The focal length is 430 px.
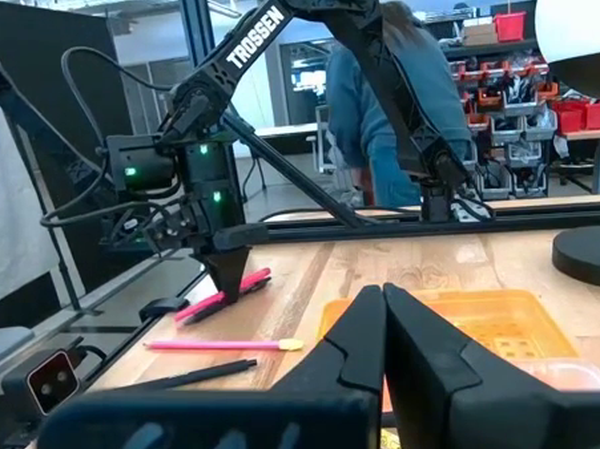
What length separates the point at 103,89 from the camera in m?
2.691

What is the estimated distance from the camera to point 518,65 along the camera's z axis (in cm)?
195.3

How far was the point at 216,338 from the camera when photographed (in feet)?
1.602

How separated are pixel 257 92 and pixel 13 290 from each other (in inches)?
129.67

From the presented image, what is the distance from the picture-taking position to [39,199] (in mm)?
2374

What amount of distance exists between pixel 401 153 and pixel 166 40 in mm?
4620

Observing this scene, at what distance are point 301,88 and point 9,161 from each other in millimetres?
3158

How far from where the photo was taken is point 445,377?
60 millimetres

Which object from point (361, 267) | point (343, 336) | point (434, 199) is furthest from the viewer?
point (434, 199)

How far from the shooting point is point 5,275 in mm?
2208

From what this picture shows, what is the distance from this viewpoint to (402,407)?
0.081m

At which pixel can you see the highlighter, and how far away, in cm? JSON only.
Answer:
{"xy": [202, 304], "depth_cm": 54.6}

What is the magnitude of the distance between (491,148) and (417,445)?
2275mm

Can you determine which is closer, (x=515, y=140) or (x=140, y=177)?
(x=140, y=177)

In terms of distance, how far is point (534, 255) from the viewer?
0.569 m

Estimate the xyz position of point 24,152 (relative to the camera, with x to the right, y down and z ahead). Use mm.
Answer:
(-1384, -366, 2289)

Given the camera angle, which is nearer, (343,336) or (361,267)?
(343,336)

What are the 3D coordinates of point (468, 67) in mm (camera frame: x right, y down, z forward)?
(841, -784, 2066)
